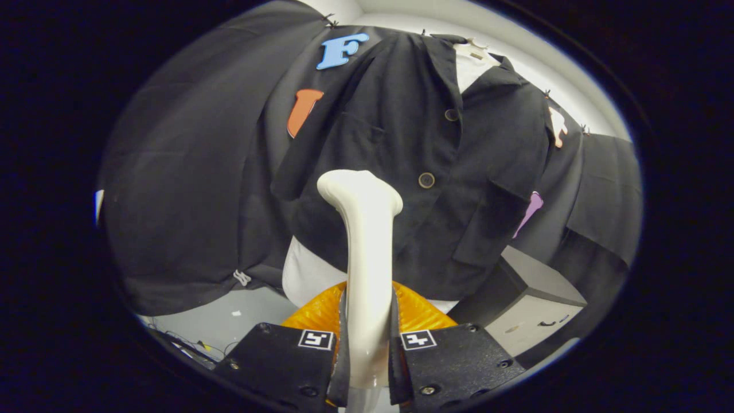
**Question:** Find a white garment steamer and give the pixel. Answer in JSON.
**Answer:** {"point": [367, 241]}

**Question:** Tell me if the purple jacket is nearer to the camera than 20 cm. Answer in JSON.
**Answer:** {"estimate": null}

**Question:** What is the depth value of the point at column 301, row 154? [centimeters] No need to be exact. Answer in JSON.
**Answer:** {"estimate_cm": 30}

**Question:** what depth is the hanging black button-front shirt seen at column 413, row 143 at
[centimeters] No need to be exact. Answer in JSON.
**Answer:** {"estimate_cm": 26}

